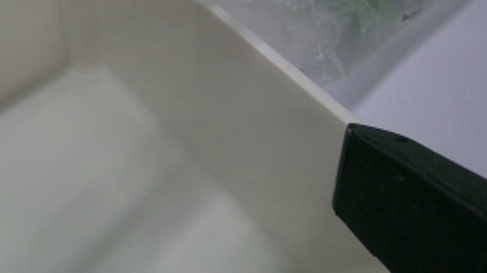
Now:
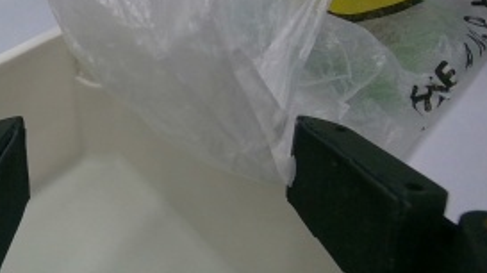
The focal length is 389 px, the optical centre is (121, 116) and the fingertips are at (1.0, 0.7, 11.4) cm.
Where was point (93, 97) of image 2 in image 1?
out of view
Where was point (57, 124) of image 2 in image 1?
[39, 27]
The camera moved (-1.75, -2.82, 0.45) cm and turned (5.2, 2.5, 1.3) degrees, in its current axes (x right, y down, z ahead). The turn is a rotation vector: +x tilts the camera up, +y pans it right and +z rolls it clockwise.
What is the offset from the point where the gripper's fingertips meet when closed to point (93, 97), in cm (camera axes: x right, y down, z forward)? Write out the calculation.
In image 1: out of view, so can't triangulate
Depth by eye ≈ 17.4 cm
Right of the camera = (x − centre x) × depth / focal length = (93 − 121) × 17.4 / 389 = -1.3 cm
Down from the camera = (y − centre y) × depth / focal length = (97 − 116) × 17.4 / 389 = -0.8 cm
From the fingertips = (right, down, depth) − fingertips = (-1.3, -0.8, 17.4) − (1.0, 0.7, 11.4) = (-2.3, -1.5, 6.0) cm
Between the fingers? no
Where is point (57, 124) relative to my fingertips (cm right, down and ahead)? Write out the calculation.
In image 1: (39, 27)
Lens distortion: small
Without the rotation = (39, 27) rotated by (-5.2, -2.5, -1.3) degrees = (21, 65)
Shift in y = 65 − 124 = -59 px
Pixels from centre = 65 − 116 = -51 px
Depth = (focal length × move down − pixels from centre × move ahead) / shift = (389 × (-2.82) − (-51) × 0.45) / (-59) = (-1096.98 − (-22.95)) / (-59) = -1074.03 / (-59) = 18.2 cm
Right of the camera = (x − centre x) × depth / focal length = (57 − 121) × 18.2 / 389 = -3.0 cm
Down from the camera = (y − centre y) × depth / focal length = (124 − 116) × 18.2 / 389 = 0.4 cm
From the fingertips = (right, down, depth) − fingertips = (-3.0, 0.4, 18.2) − (1.0, 0.7, 11.4) = (-4.0, -0.3, 6.8) cm
Between the fingers? no
